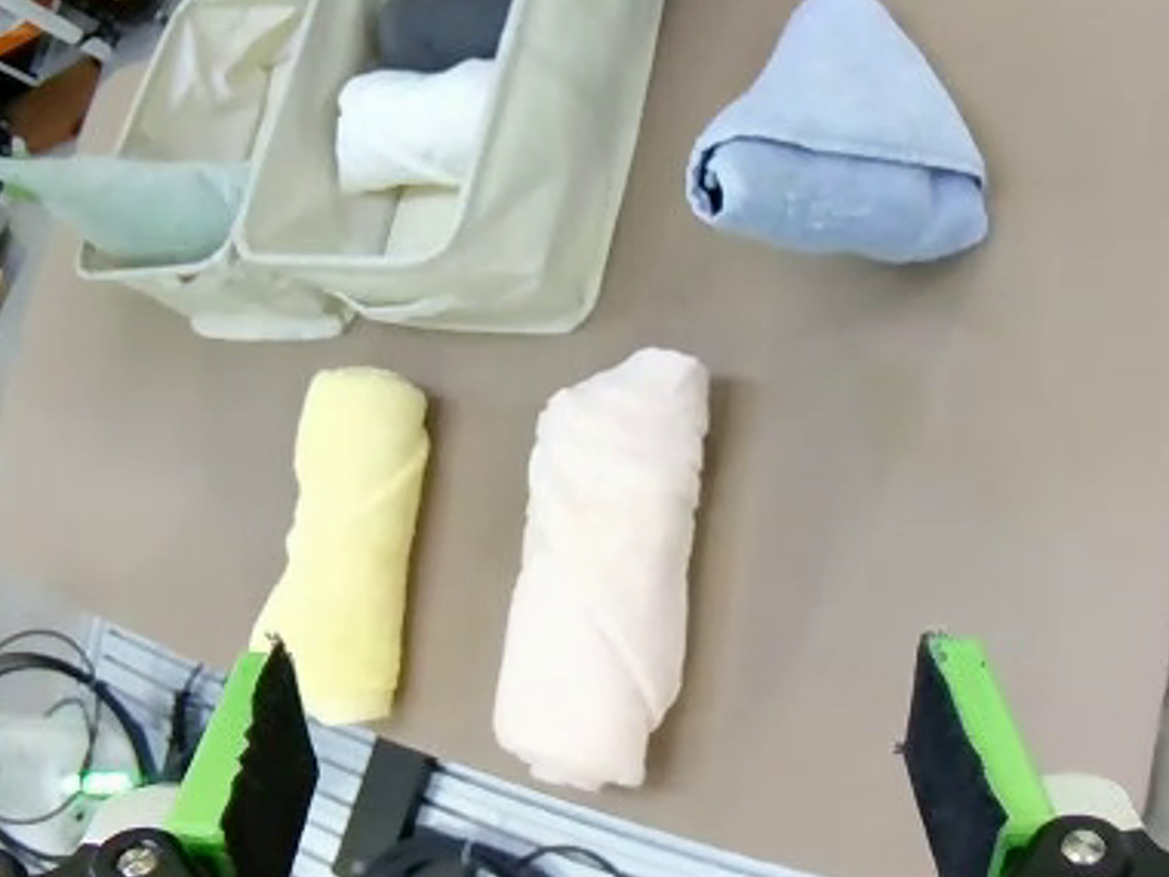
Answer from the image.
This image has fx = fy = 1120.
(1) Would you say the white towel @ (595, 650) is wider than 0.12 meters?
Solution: nope
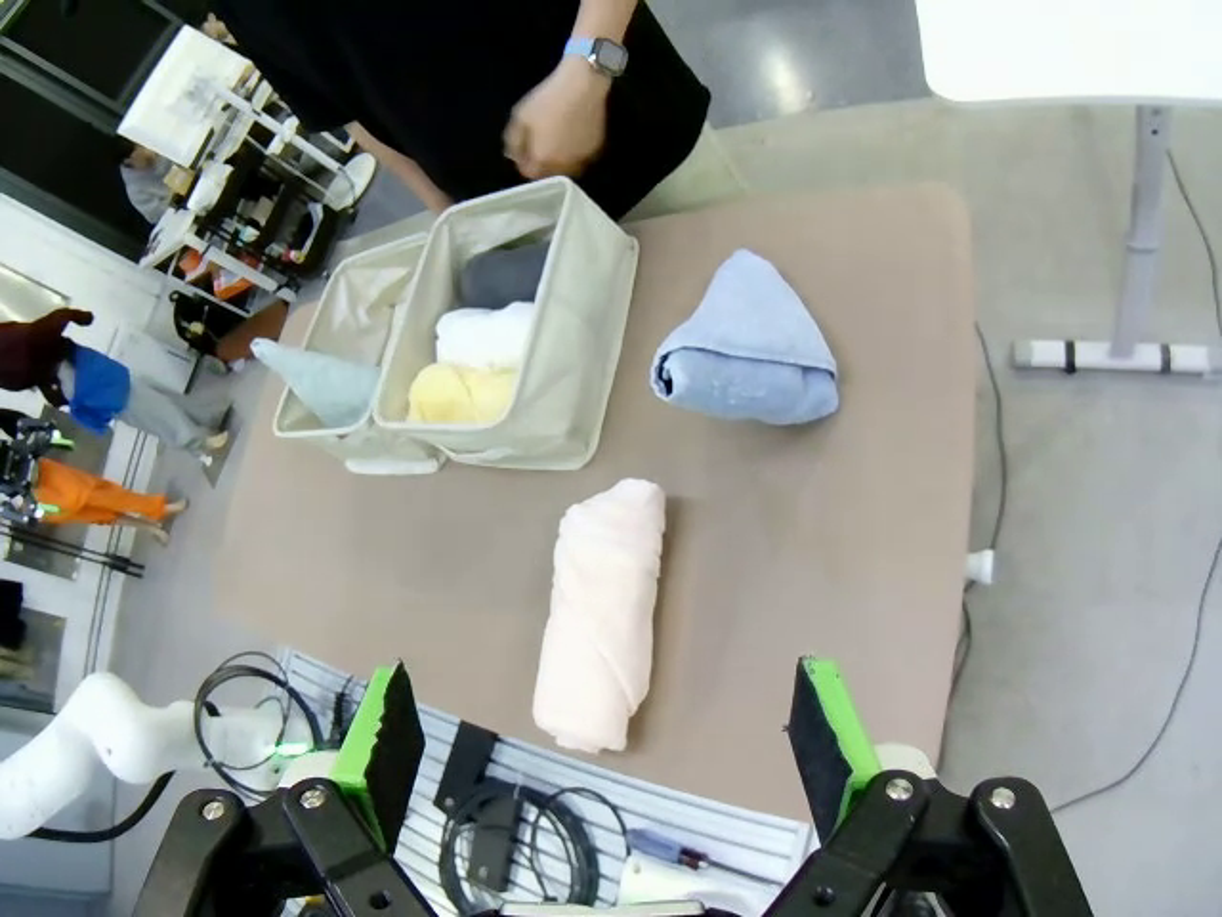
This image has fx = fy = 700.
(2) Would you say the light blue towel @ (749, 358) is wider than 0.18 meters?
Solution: nope
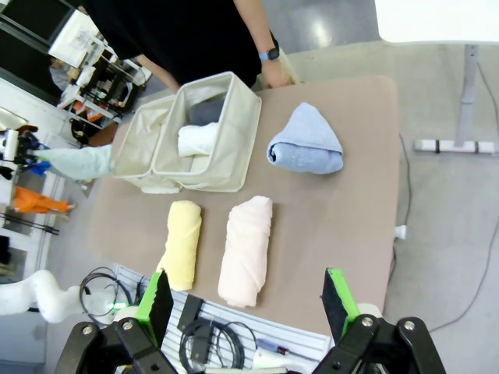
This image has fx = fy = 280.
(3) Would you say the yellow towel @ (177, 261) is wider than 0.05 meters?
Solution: yep
